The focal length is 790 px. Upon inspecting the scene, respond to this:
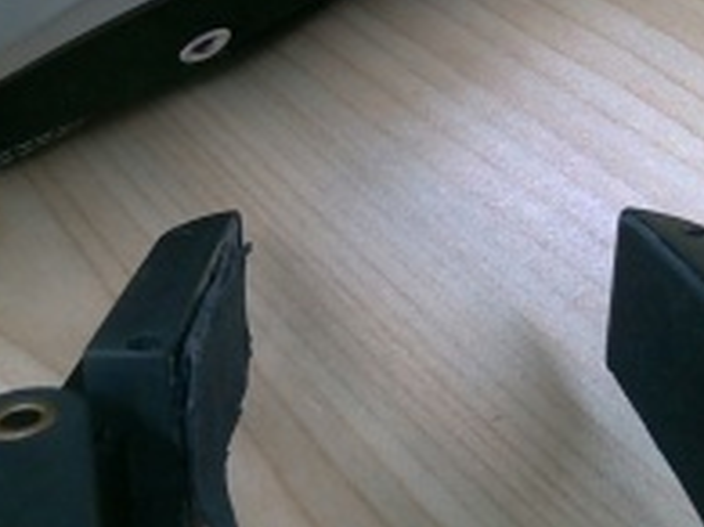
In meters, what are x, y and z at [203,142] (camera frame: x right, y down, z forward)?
(-0.025, -0.020, 0.131)

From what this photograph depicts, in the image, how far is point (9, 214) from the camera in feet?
0.42

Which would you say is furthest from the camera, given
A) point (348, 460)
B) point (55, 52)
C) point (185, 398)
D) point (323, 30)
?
point (323, 30)

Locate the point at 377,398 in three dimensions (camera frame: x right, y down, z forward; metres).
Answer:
(0.004, 0.020, 0.118)

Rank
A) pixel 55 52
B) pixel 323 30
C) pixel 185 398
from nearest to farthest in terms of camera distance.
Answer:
pixel 185 398
pixel 55 52
pixel 323 30

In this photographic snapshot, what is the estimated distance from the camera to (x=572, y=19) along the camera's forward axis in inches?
5.48

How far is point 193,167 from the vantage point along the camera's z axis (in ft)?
0.43

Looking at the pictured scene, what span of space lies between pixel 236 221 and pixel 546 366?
0.176 feet

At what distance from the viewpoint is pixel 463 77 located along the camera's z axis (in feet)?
0.44

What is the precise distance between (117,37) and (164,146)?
0.03 metres

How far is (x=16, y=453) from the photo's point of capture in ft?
0.20

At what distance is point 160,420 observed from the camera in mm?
68

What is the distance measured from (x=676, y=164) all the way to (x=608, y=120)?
1.3 cm

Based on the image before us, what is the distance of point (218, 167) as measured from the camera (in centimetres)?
13.0

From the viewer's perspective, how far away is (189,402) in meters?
0.07

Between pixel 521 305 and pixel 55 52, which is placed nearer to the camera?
pixel 55 52

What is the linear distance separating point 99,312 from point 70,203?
1.9cm

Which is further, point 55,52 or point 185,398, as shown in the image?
point 55,52

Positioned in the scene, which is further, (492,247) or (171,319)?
(492,247)

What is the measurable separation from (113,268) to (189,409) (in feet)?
0.20

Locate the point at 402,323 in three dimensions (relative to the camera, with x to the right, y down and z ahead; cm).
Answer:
(0.8, 0.9, 12.1)

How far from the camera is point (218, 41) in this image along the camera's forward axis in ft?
0.38
